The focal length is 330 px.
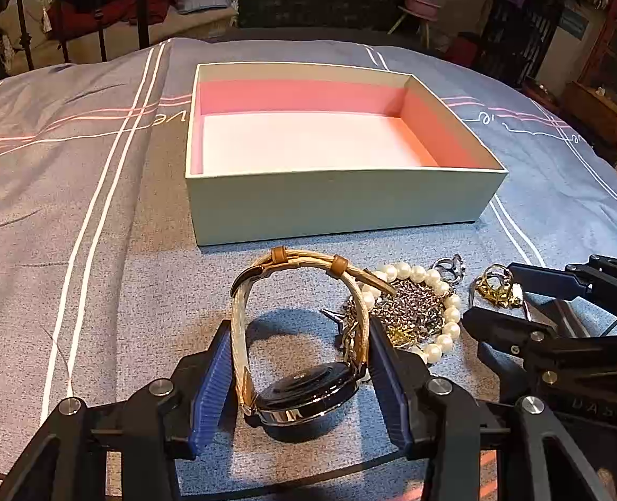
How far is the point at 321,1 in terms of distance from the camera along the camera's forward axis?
2.001m

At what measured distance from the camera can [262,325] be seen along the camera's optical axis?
0.149m

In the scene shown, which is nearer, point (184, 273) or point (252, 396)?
point (252, 396)

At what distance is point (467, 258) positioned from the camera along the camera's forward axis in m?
0.197

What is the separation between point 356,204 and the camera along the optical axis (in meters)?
0.177

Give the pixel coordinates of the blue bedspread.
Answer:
(11, 256)

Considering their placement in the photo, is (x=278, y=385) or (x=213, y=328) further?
(x=213, y=328)

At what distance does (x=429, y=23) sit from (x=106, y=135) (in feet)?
9.926

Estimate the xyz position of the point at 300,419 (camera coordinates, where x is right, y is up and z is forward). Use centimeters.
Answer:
(-0.2, -5.7, 10.0)

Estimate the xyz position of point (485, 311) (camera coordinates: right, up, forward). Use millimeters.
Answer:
(95, -33, 153)

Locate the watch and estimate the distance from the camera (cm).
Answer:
[302,341], 14.7 cm

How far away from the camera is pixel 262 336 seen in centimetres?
14.5

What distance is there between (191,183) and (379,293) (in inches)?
4.14

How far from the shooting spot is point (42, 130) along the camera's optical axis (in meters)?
0.245

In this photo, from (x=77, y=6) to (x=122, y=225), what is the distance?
1.449m

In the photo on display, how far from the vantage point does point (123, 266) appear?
163mm

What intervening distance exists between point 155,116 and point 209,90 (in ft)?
0.225

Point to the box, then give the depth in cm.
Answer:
[334, 203], 17.2 cm

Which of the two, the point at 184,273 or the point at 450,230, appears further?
the point at 450,230

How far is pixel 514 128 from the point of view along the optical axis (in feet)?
1.181
